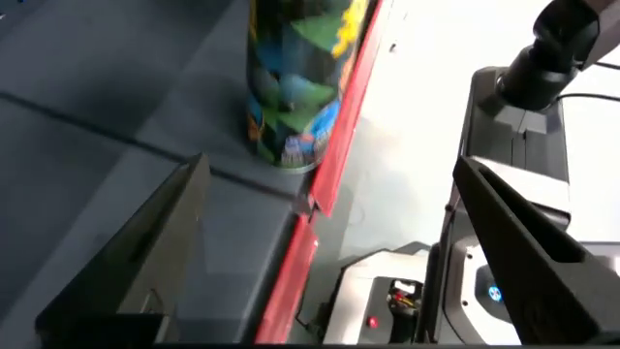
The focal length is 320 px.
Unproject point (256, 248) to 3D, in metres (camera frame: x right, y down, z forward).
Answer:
(-0.037, 0.047, 0.222)

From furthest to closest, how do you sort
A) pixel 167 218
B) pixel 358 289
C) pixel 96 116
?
1. pixel 358 289
2. pixel 96 116
3. pixel 167 218

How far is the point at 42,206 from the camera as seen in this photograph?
216 mm

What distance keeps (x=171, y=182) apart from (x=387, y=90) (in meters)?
1.605

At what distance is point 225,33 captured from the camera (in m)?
0.315

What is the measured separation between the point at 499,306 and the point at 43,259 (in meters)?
0.452

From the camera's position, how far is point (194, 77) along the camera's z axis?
0.930 ft

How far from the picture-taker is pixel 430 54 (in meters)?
1.722

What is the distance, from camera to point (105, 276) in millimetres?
73

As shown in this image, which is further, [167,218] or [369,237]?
[369,237]

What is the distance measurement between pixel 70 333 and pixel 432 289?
448mm

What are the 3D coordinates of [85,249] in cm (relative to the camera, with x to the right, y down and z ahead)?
(-14.6, 4.4, 20.7)

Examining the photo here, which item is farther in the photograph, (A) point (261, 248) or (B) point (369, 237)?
(B) point (369, 237)

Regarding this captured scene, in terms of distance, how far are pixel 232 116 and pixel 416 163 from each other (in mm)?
1266

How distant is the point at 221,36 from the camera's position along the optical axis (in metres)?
0.311

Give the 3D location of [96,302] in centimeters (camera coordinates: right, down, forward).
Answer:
(-4.5, 2.6, 6.7)

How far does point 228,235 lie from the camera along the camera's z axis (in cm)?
22.4

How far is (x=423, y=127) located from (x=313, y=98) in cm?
144.7

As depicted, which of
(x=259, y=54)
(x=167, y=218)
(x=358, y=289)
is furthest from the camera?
(x=358, y=289)

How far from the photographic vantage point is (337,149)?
11.17 inches

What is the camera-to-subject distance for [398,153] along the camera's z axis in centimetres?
142.8

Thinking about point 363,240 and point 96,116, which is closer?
point 96,116

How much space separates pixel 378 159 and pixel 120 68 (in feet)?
3.988
